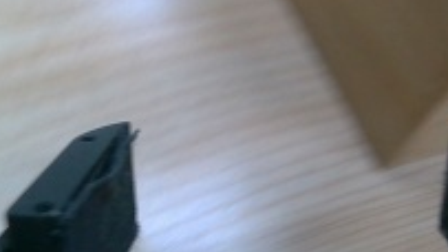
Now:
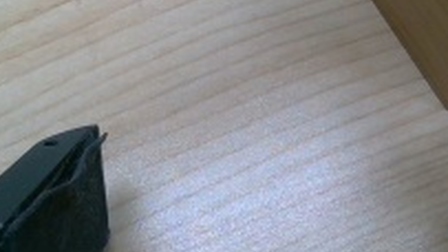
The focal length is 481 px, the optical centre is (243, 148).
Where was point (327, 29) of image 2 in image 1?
[291, 96]
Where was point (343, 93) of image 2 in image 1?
[301, 150]
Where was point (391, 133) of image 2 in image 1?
[337, 185]
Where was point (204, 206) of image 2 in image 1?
[188, 234]
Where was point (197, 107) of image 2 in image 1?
[184, 150]
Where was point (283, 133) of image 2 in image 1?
[254, 178]
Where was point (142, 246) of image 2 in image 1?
out of view
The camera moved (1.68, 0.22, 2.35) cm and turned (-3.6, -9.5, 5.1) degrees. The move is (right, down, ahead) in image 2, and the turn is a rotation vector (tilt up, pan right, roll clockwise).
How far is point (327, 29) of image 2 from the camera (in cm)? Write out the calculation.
In image 1: (291, 96)
Lens distortion: small
Without the rotation = (291, 96) rotated by (3.6, 9.5, -5.1) degrees = (368, 55)
Parallax in x = 368 - 327 = 41 px
Pixels from centre = 368 - 243 = 125 px
Depth = (focal length · move right - pixels from centre · move ahead) / parallax = (481 · 1.68 - 125 · 2.35) / 41 = (808.08 - 293.75) / 41 = 514.33 / 41 = 12.5 cm
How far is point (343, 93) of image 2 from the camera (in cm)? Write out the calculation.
In image 1: (301, 150)
Lens distortion: small
Without the rotation = (301, 150) rotated by (3.6, 9.5, -5.1) degrees = (383, 110)
Parallax in x = 383 - 343 = 40 px
Pixels from centre = 383 - 243 = 140 px
Depth = (focal length · move right - pixels from centre · move ahead) / parallax = (481 · 1.68 - 140 · 2.35) / 40 = (808.08 - 329) / 40 = 479.08 / 40 = 12.0 cm
